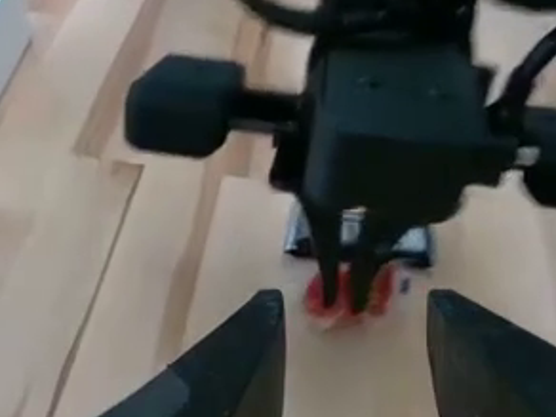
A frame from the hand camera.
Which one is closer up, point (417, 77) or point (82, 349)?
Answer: Point (417, 77)
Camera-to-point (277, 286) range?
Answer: 0.298 m
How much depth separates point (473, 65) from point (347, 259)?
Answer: 0.086 m
